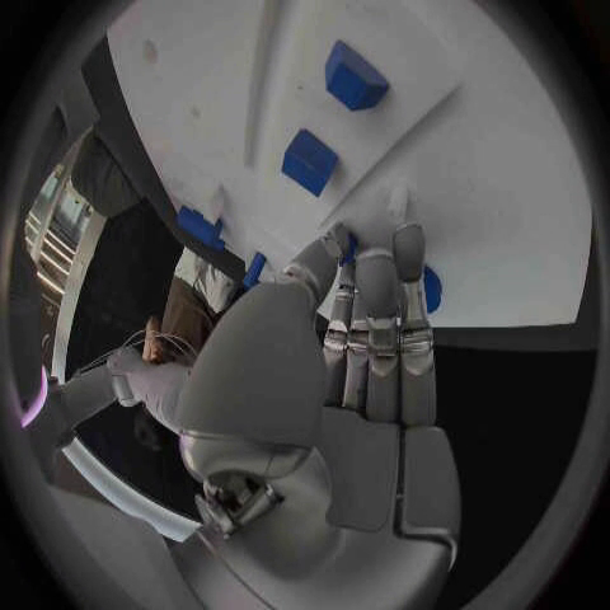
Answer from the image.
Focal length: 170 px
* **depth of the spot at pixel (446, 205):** 6.7 cm
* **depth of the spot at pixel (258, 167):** 10.2 cm
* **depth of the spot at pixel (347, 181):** 8.0 cm
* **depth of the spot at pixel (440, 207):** 7.0 cm
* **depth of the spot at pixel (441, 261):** 9.7 cm
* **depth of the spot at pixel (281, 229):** 15.7 cm
